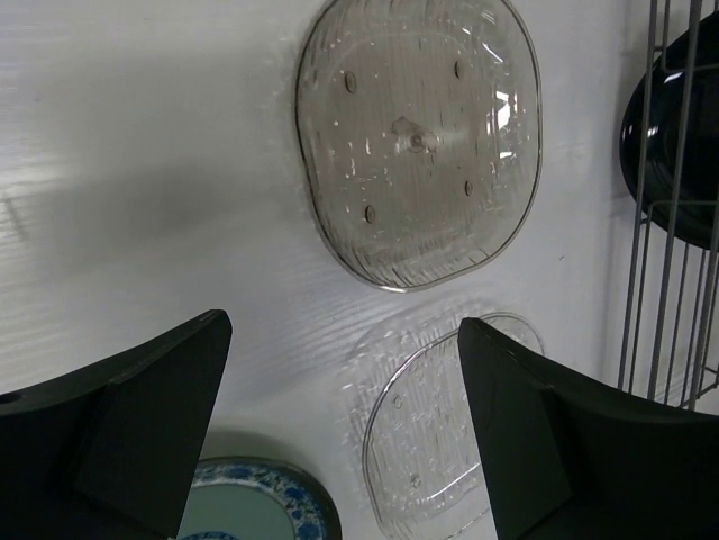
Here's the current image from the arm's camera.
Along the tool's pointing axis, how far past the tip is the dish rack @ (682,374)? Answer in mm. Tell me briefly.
120 mm.
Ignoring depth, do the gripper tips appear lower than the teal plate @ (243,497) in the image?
No.
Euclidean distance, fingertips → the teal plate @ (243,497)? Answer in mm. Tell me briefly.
approx 127 mm
